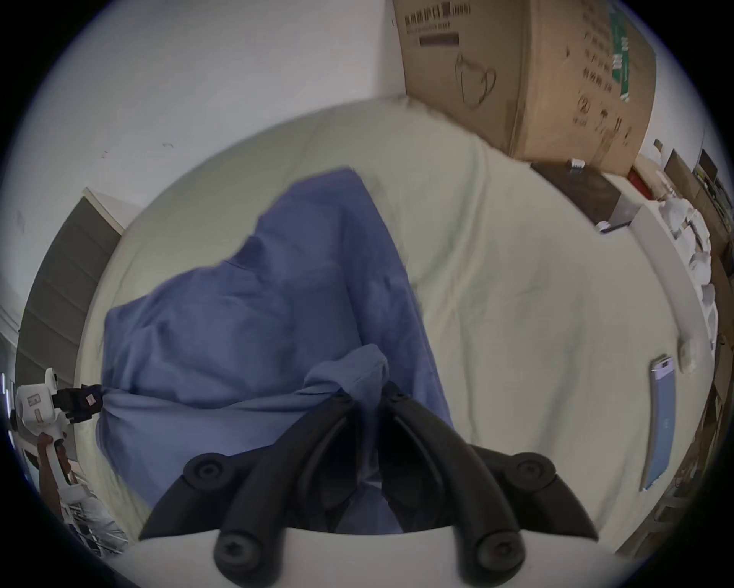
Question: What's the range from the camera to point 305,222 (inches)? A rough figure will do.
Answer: approx. 8 inches

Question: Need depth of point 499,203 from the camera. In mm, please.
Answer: approx. 208 millimeters

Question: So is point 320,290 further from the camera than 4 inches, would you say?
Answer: yes

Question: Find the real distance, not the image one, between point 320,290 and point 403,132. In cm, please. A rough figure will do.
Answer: approx. 36 centimeters

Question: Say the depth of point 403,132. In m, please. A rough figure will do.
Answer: approx. 0.34 meters

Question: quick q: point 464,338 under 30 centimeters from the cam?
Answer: yes

